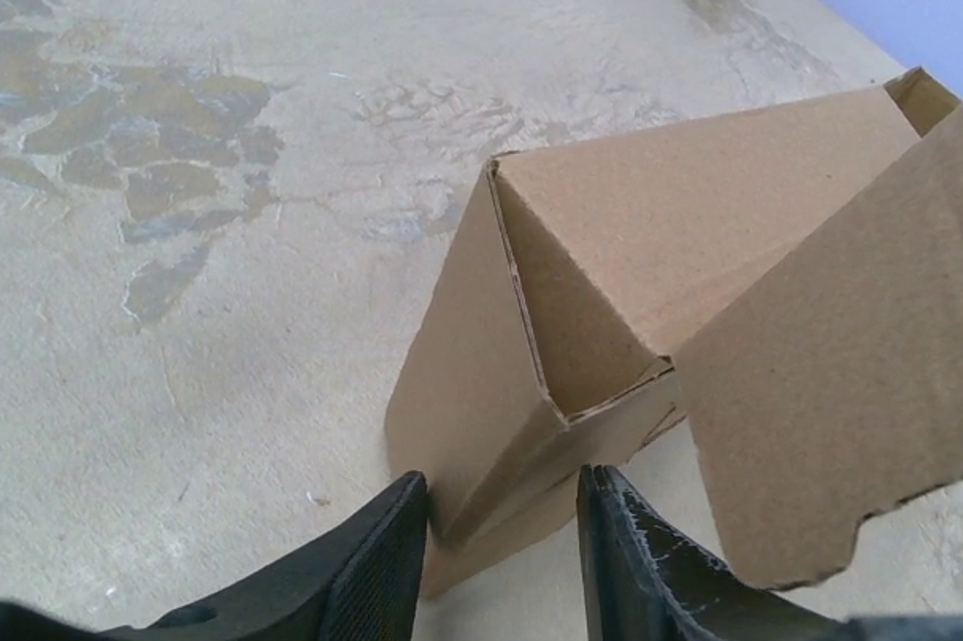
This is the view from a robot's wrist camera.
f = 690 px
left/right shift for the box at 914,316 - right 1.8 inches
